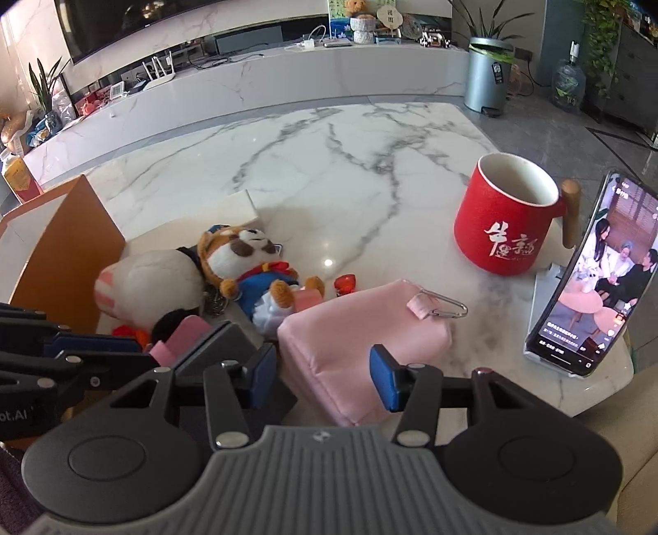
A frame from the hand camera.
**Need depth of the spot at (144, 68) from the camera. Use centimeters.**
Somewhere near 135.1cm.

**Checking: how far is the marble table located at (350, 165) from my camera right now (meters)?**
About 0.405m from the camera.

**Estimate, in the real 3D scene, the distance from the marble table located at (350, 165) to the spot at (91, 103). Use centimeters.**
About 212.8cm, straight-line.

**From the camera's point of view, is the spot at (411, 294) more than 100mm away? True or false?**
true

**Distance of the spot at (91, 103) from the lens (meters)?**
Depth: 1.370m.

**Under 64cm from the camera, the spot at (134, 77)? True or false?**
false

